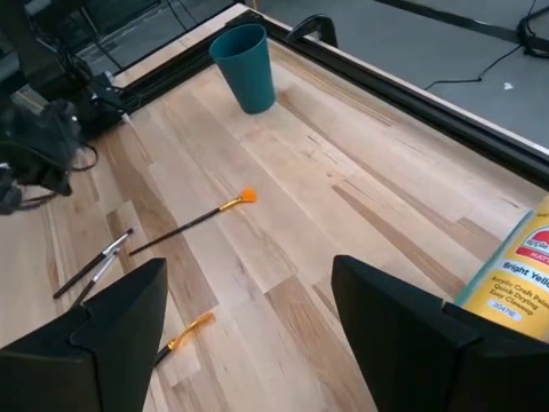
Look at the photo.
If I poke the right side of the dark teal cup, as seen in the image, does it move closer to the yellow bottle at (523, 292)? No
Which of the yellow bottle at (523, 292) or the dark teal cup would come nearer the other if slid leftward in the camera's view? The yellow bottle
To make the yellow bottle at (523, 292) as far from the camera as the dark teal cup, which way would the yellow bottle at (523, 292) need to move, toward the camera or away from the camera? Away from the camera
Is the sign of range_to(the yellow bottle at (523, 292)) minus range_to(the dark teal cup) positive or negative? Negative
